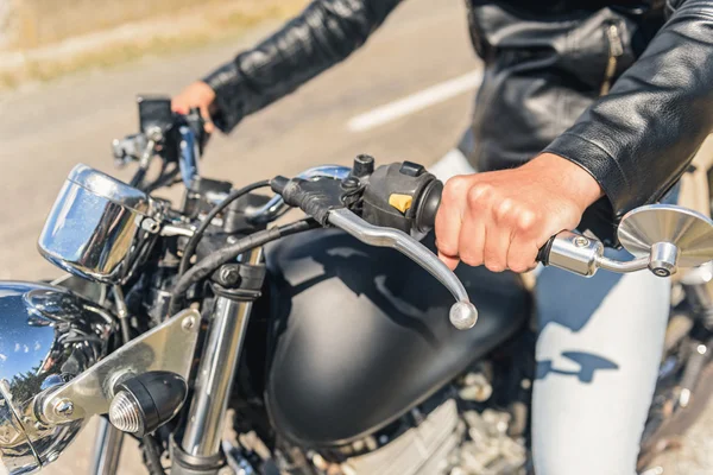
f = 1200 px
Estimate how far from the lens the handlebar grip at <433, 209> is. Tell me briefly.
Answer:
1.1 m, roughly.
Is the chrome bracket out past 3 m from the camera? (Y/N)
Answer:
N.
ok so the black fuel tank and the brake lever at <414, 253>, which one is further away from the camera in this shot
Tell me briefly.
Answer:
The black fuel tank, I'd say.
I'd like the distance from the camera to the point at <140, 203>. Tell me briefly.
Answer:
1.2 m.
How far from the camera would you say the point at <509, 365> is? Tell me briefly.
Answer:
That's 1.5 m.
How far is the chrome bracket at <125, 363> away from the brake lever at <414, 253>? Tell me briefly.
Answer:
That's roughly 0.3 m.
